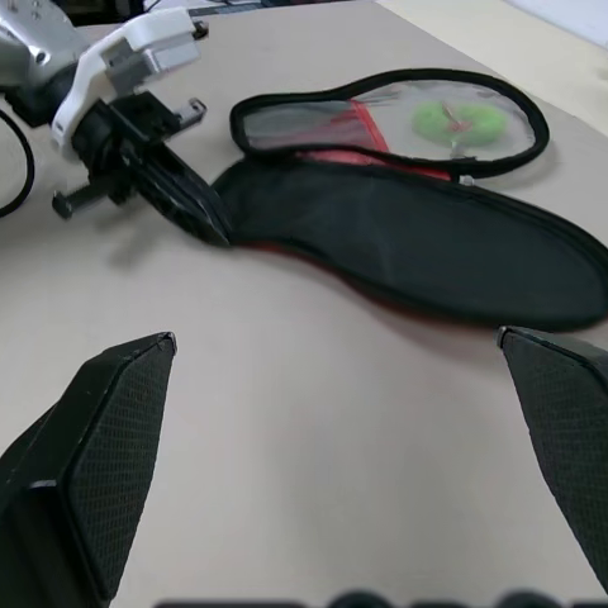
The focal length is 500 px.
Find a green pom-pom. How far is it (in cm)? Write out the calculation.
Location: (457, 123)
Edges: (413, 121), (505, 127)
Apparent span = √((505 - 413)² + (127 - 121)²) = 92 px
Actual span ≈ 8.2 cm
Distance = focal length × actual span / apparent span = 500 × 8.2 / 92 = 44.6 cm
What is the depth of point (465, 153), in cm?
40.6
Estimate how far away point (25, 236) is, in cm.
32.5
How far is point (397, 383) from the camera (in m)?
0.258
